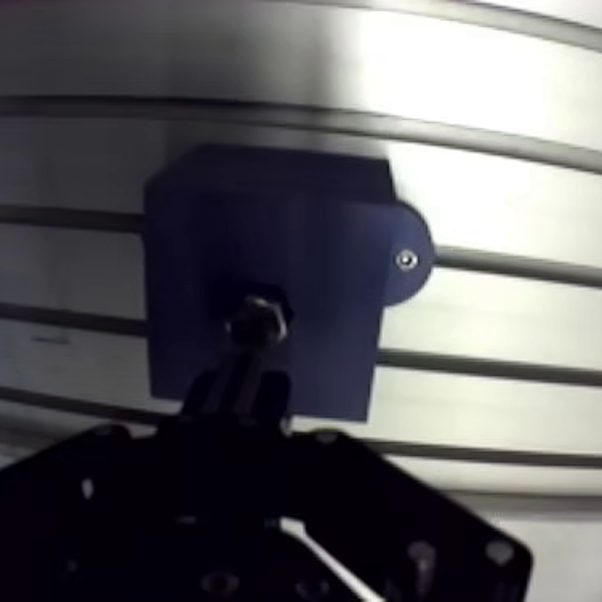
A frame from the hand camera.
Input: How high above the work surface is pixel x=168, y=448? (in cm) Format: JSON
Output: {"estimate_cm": 14.0}
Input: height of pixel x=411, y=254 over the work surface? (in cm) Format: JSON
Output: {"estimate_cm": 1.9}
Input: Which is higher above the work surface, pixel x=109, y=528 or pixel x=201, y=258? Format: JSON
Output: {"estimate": "pixel x=109, y=528"}
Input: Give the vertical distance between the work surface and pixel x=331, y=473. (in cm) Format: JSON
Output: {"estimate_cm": 13.9}
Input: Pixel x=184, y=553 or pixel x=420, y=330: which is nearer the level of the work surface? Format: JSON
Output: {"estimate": "pixel x=420, y=330"}
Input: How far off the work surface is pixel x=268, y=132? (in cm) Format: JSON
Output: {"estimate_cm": 0.0}
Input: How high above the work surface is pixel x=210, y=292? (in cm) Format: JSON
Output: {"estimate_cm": 7.0}
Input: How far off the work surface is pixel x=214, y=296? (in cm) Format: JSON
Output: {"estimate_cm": 7.0}
